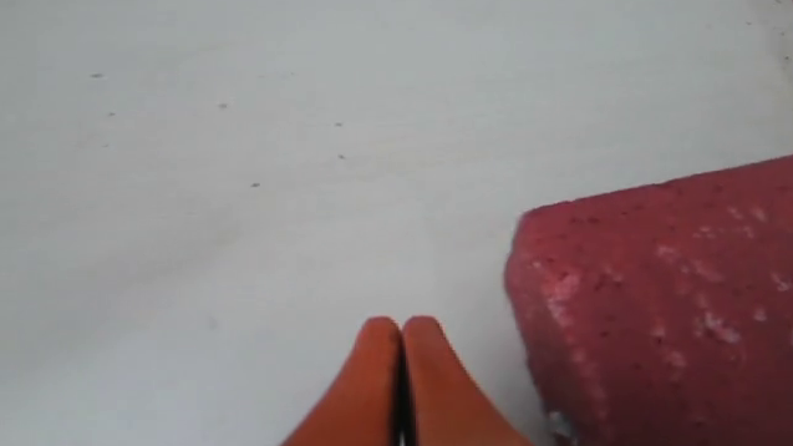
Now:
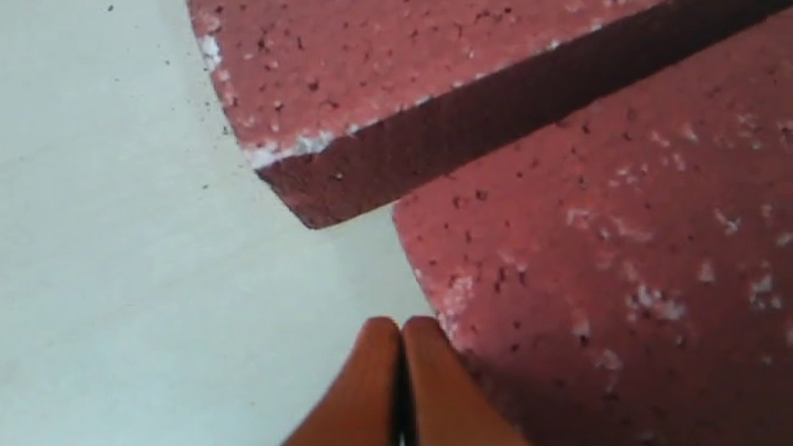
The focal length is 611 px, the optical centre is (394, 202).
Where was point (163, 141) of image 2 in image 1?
[756, 74]
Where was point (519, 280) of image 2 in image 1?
moved
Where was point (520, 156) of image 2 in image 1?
moved
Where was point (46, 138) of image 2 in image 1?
[655, 51]
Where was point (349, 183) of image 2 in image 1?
out of view
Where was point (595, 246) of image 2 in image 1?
moved
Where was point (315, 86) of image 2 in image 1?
out of view
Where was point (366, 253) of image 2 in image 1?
out of view
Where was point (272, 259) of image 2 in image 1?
out of view
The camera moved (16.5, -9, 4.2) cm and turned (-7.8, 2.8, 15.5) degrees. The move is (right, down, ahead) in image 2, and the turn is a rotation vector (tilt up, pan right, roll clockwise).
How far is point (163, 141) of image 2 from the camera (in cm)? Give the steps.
Match in image 1: (756, 74)
Lens distortion: small
Without the rotation = (756, 74) rotated by (7.8, -2.8, -15.5) degrees = (674, -102)
Disparity in x = 674 - 163 = 511 px
Pixels from centre = 674 - 394 = 280 px
Depth = (focal length · move right - pixels from centre · move ahead) / disparity = (611 · 16.5 - 280 · 4.2) / 511 = (10081.5 - 1176) / 511 = 8905.5 / 511 = 17.4 cm
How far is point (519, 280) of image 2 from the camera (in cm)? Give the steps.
Match in image 1: it moved, so can't triangulate
Estimated depth ≈ 9.8 cm
